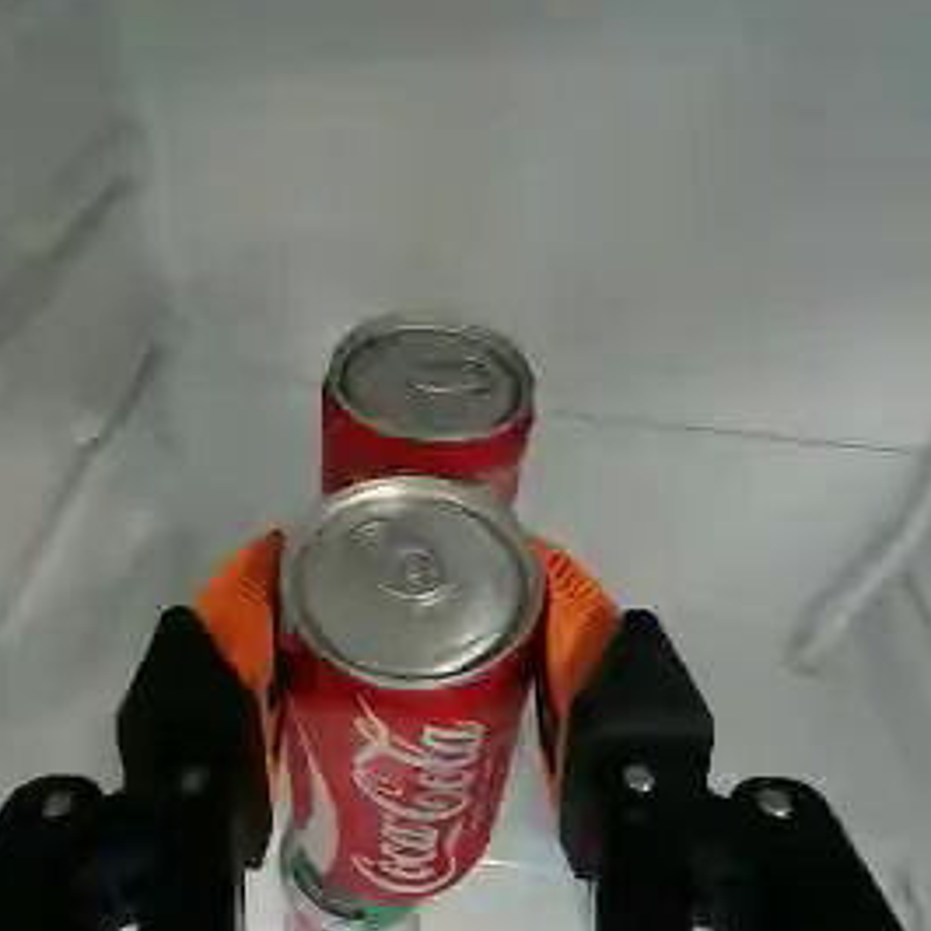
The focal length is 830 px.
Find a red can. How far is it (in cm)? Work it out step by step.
Pixel: (428, 393)
Edge pixels: (323, 399), (529, 411)
Size in pixels = √((529 − 323)² + (411 − 399)²) = 206 px
Actual size ≈ 5.3 cm
Distance = focal length × actual size / size in pixels = 830 × 5.3 / 206 = 21.4 cm
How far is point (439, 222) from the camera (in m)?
0.348
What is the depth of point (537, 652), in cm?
15.4
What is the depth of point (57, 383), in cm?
29.3
